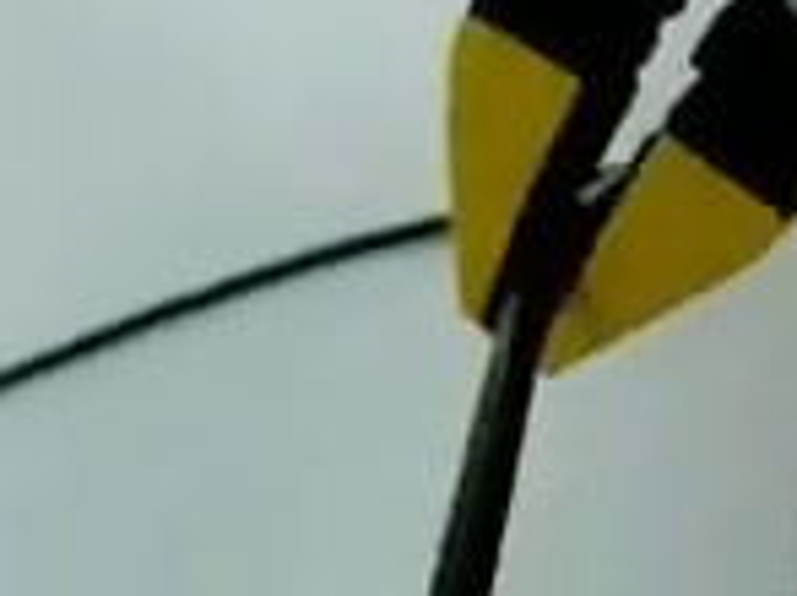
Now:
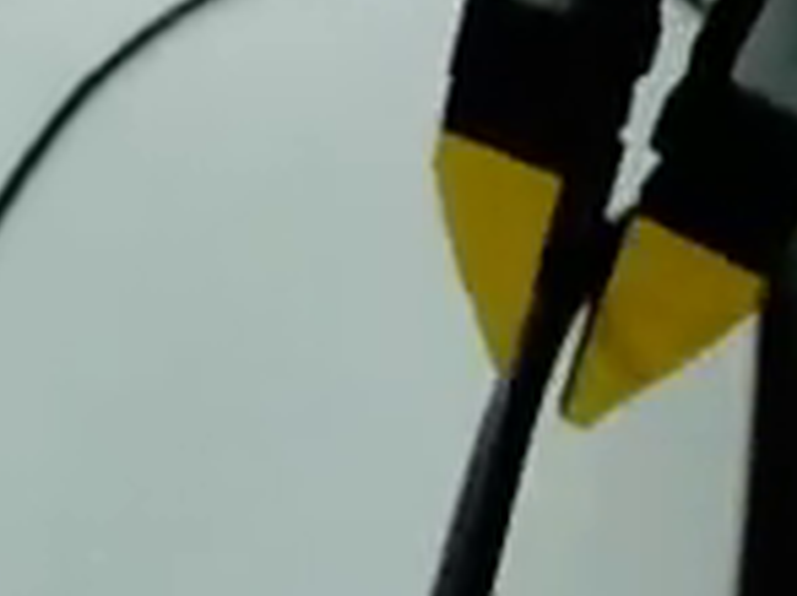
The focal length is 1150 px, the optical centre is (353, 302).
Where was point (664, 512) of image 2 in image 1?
[725, 569]
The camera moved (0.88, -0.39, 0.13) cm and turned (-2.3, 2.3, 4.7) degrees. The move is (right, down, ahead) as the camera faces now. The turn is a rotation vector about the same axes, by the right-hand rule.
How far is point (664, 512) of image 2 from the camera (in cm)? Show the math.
In image 1: (725, 569)
Lens distortion: too large to triangulate
Depth by eye: about 26.2 cm
